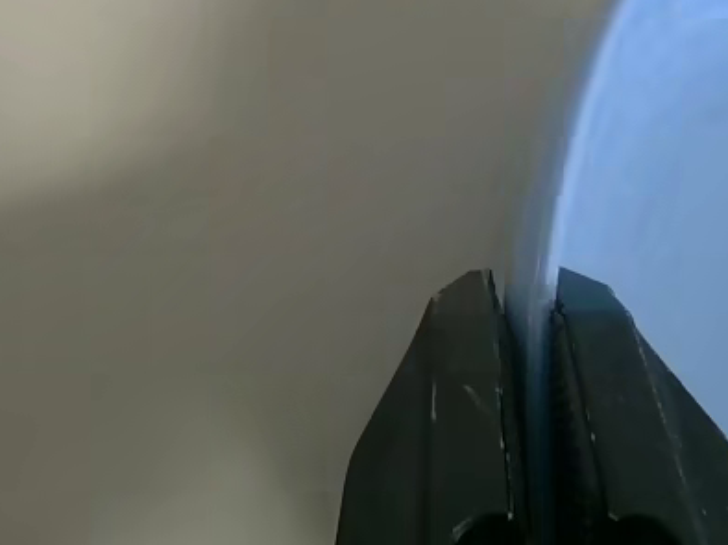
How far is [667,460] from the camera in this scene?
0.209 feet

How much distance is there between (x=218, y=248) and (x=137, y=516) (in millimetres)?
39

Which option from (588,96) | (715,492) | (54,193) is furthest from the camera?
(54,193)

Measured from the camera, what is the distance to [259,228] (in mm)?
118

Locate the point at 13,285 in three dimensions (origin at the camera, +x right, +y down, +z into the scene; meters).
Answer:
(-0.047, 0.002, 0.104)

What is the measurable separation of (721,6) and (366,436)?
113 millimetres

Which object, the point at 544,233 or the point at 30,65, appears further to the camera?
the point at 30,65

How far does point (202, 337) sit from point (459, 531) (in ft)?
0.20

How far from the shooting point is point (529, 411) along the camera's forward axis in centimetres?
7.8

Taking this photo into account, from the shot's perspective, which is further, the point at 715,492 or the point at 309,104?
the point at 309,104

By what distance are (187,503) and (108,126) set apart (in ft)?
0.18

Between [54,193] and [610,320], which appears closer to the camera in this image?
[610,320]

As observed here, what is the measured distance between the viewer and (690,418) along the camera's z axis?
2.66 inches

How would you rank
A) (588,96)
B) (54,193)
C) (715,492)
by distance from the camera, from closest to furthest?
(715,492)
(588,96)
(54,193)

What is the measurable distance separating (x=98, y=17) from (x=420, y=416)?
0.08 metres

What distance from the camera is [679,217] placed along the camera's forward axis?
0.415 feet

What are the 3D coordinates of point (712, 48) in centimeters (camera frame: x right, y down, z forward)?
(6.7, -4.3, 13.1)

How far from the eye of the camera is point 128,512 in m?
0.10

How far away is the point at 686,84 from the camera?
0.13m

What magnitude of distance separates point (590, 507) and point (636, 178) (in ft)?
0.24

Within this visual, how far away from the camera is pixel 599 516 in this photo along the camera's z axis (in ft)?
0.20

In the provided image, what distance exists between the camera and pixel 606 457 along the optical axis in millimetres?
64

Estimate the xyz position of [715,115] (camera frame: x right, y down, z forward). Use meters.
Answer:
(0.068, -0.030, 0.133)
